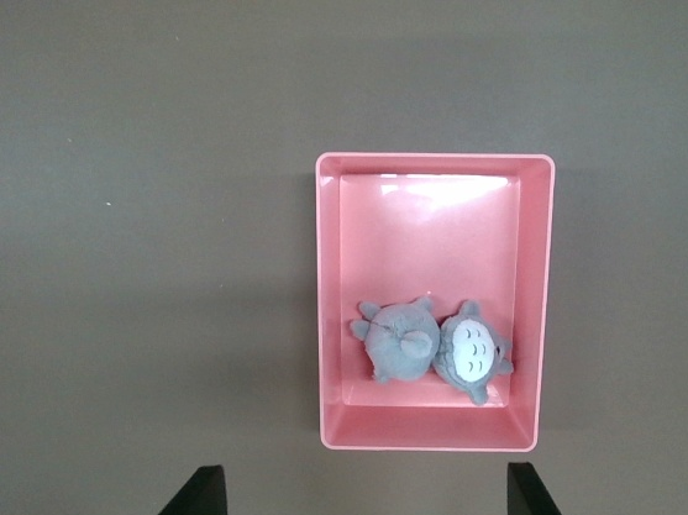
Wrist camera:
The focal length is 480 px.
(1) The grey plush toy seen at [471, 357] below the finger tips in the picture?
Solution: No
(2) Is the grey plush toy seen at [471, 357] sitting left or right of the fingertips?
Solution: Right
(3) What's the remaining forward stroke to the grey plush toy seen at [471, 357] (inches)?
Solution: Approximately 14.6 inches
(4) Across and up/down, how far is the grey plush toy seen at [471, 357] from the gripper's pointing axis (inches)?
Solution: 3.8 inches right, 2.0 inches down
